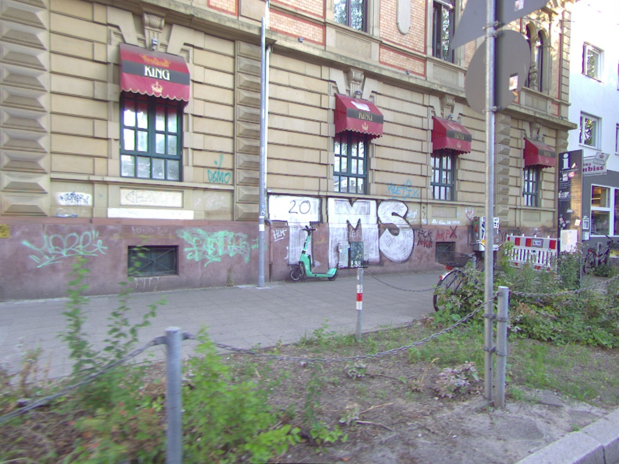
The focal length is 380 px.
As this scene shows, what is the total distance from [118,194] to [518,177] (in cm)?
1291

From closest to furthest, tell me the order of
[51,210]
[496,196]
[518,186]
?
[51,210], [496,196], [518,186]

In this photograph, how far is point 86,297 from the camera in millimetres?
6144

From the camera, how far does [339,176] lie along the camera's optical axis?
9.63 meters

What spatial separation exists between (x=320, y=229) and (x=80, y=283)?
5.08 meters

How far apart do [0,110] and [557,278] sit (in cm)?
924

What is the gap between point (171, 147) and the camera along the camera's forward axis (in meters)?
7.35

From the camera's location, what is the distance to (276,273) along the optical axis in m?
8.46

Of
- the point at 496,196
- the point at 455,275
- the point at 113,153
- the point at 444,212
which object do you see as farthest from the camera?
the point at 496,196

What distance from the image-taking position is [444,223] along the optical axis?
11.5 meters

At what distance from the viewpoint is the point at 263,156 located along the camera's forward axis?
8308 mm

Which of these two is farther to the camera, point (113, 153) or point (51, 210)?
point (113, 153)

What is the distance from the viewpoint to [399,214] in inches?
419

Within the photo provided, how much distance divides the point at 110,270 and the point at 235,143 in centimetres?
339

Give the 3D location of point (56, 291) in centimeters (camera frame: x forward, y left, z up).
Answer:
(614, 419, -95)

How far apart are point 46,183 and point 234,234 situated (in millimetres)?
3379

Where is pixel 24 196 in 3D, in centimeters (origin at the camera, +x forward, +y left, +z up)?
(593, 456, 55)

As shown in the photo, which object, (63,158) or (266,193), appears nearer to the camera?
(63,158)

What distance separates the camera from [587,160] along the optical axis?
15.4m

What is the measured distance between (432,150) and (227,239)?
25.4 feet

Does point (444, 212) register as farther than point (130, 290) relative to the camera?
Yes

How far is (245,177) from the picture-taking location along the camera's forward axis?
26.1 feet

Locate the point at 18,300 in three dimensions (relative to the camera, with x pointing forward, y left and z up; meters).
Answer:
(5.69, 4.48, -1.02)
